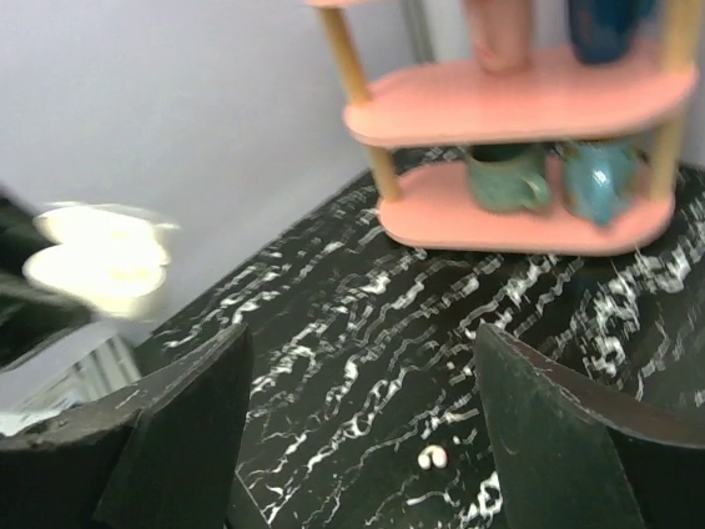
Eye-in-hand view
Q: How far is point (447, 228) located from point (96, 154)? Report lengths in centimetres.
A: Approximately 49.0 centimetres.
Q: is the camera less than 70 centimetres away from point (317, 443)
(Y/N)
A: Y
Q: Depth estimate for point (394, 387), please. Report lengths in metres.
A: Somewhere near 0.562 metres.
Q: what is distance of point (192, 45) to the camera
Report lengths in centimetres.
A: The camera is 68.4 centimetres from point (192, 45).
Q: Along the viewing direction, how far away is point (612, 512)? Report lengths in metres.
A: The camera is 0.064 metres from point (612, 512).
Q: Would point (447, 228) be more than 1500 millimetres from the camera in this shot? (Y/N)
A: N
